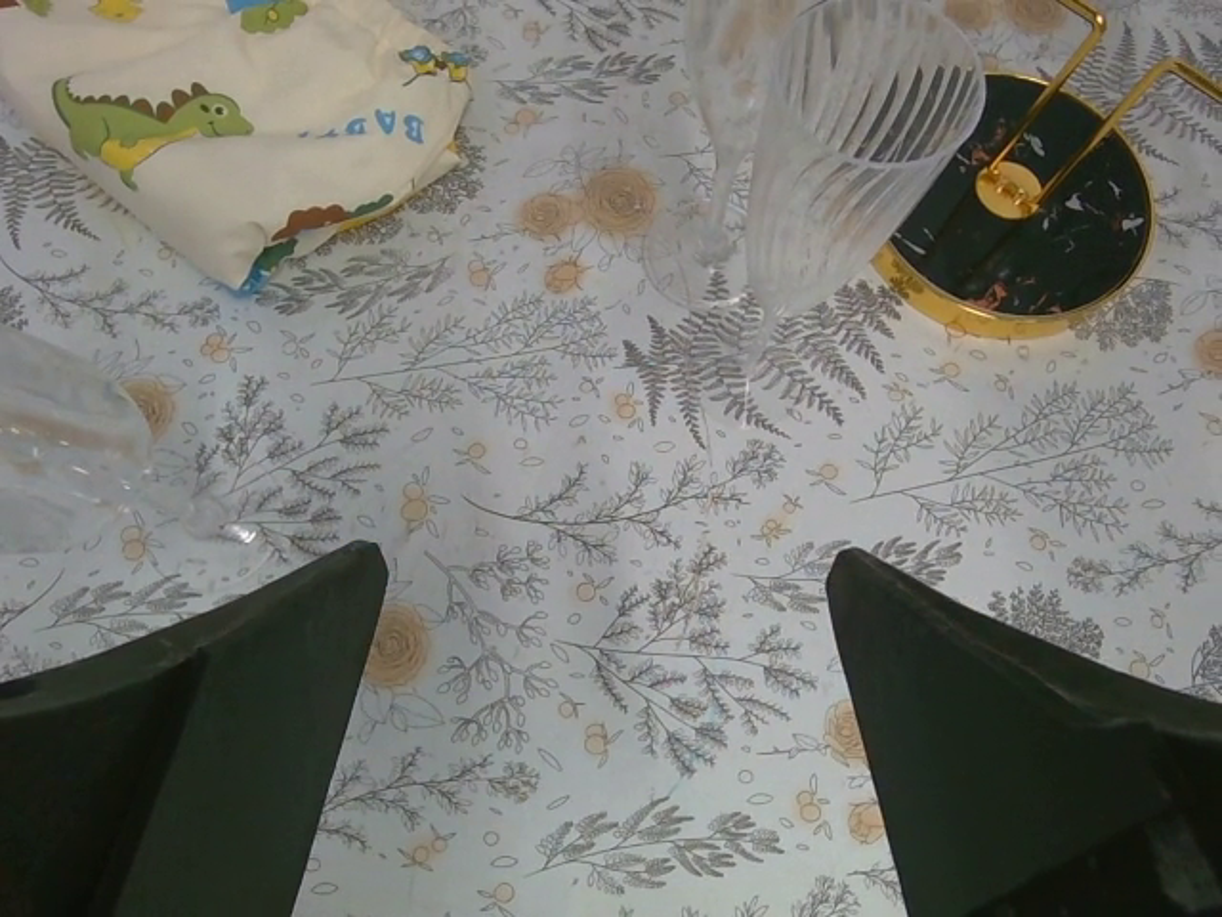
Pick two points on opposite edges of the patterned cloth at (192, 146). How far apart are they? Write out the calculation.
Real span ≈ 20.0 cm
Edges: (52, 146), (449, 146)
Span in the image = 449 - 52 = 397 px
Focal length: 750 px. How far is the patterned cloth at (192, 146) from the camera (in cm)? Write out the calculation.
Distance = focal length · real span / span in the image = 750 · 20.0 / 397 = 37.8 cm
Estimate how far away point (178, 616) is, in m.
0.352
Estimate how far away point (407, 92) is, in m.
0.377
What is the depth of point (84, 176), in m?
0.417
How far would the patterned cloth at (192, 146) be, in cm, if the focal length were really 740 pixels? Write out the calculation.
Distance = focal length · real span / span in the image = 740 · 20.0 / 397 = 37.3 cm
